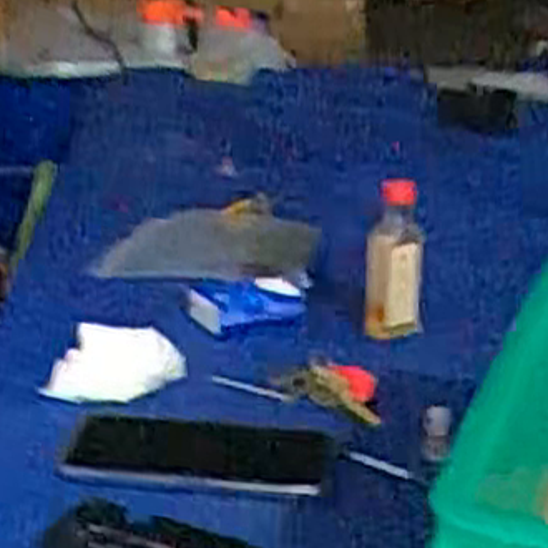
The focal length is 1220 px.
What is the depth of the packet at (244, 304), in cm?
95.3
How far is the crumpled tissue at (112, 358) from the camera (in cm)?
85.7
